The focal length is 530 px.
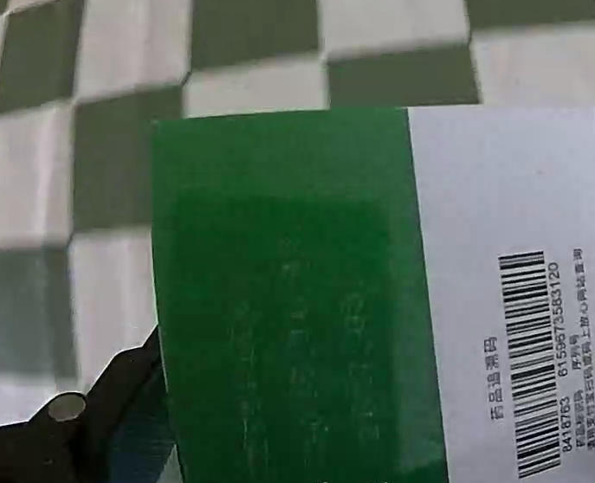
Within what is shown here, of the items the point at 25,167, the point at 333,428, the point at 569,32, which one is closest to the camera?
the point at 333,428

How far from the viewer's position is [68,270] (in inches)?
10.82

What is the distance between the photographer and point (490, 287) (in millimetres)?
82

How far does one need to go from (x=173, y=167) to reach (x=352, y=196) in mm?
28

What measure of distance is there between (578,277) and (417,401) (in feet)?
0.115

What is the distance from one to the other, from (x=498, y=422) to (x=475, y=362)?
0.47 inches

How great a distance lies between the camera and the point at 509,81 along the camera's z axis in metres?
0.235

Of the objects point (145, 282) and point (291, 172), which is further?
point (145, 282)

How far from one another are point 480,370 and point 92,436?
64mm

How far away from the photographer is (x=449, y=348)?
0.264 feet

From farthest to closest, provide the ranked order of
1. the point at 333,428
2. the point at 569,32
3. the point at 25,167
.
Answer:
the point at 25,167 → the point at 569,32 → the point at 333,428

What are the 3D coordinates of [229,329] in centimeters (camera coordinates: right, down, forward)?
(-1.0, 1.3, 7.9)

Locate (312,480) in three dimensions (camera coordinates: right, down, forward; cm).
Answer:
(0.1, 3.8, 7.8)

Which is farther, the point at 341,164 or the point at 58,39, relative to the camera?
the point at 58,39

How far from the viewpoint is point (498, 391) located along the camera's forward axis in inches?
3.19

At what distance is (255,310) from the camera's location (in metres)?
0.079

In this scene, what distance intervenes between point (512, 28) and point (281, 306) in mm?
223

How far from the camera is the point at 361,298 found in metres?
0.080

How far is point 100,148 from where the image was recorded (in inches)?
10.93

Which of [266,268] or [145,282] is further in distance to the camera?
[145,282]

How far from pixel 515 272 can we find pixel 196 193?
5.2 cm

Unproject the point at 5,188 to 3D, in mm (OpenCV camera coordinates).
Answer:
(-180, -25, 291)

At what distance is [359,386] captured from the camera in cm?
7.9
